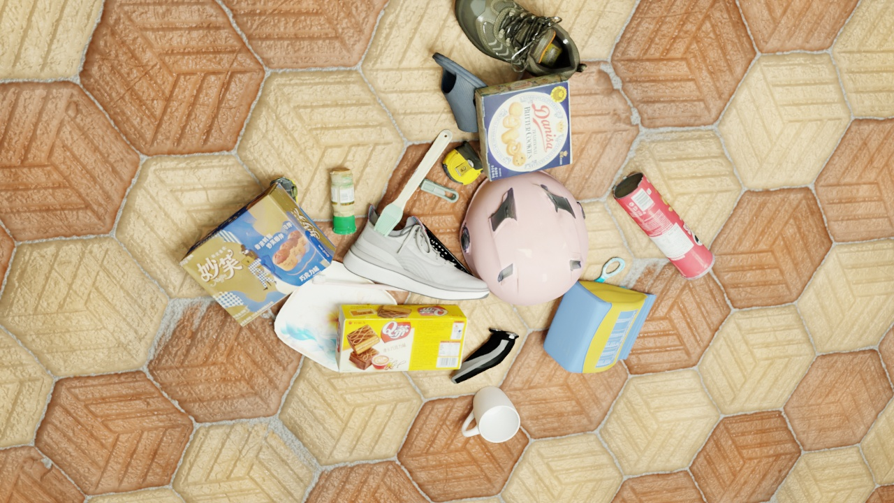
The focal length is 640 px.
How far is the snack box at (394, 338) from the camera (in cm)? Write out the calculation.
Edge pixels: (338, 338), (464, 338)
True size parallel to the image plane ≈ 23.1 cm
Apparent size = 464 - 338 = 126 px
Distance from the camera = focal length * true size / apparent size = 640 * 23.1 / 126 = 117.3 cm
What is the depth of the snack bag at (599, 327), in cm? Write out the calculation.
Edge pixels: (613, 285), (571, 372)
True size parallel to the image plane ≈ 18.8 cm
Apparent size = sqrt((613 - 571)^2 + (372 - 285)^2) = 97 px
Distance from the camera = focal length * true size / apparent size = 640 * 18.8 / 97 = 124.0 cm
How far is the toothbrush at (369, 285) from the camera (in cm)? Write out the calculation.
Edge pixels: (312, 281), (401, 289)
True size parallel to the image plane ≈ 16.0 cm
Apparent size = sqrt((401 - 312)^2 + (289 - 281)^2) = 89 px
Distance from the camera = focal length * true size / apparent size = 640 * 16.0 / 89 = 115.1 cm
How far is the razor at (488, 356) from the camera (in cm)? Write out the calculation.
Edge pixels: (502, 330), (459, 383)
True size parallel to the image plane ≈ 13.3 cm
Apparent size = sqrt((502 - 459)^2 + (383 - 330)^2) = 68 px
Distance from the camera = focal length * true size / apparent size = 640 * 13.3 / 68 = 125.2 cm
